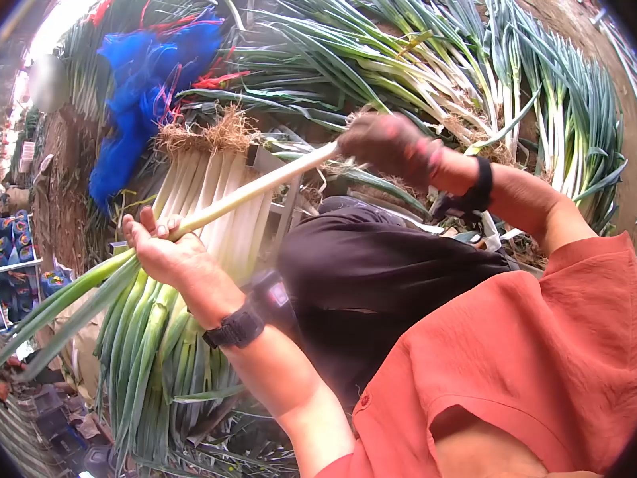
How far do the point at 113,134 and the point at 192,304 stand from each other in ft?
3.768

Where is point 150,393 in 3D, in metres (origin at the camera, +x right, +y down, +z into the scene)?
(-0.319, 0.293, 0.311)

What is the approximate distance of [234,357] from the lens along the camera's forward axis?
225 millimetres

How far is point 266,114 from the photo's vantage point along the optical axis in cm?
71.4

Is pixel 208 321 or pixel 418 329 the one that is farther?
pixel 418 329

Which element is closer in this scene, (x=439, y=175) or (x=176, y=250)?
(x=176, y=250)

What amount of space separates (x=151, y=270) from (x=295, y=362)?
185 mm

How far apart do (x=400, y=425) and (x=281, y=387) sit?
0.434 feet

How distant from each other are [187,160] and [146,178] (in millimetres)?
602

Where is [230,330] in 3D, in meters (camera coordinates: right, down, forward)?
(-0.086, 0.090, 0.217)

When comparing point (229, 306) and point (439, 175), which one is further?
point (439, 175)

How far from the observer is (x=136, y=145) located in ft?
2.411

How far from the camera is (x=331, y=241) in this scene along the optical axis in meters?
0.273

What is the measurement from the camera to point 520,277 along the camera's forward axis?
0.170m

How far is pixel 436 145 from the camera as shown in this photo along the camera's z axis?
0.255 meters

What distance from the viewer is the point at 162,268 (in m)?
0.203

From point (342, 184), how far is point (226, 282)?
1.659 feet

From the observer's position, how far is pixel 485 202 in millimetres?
245

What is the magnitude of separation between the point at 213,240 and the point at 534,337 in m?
0.450

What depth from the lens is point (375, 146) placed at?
0.241 meters

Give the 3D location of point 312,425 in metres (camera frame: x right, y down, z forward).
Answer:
(-0.006, 0.199, 0.204)
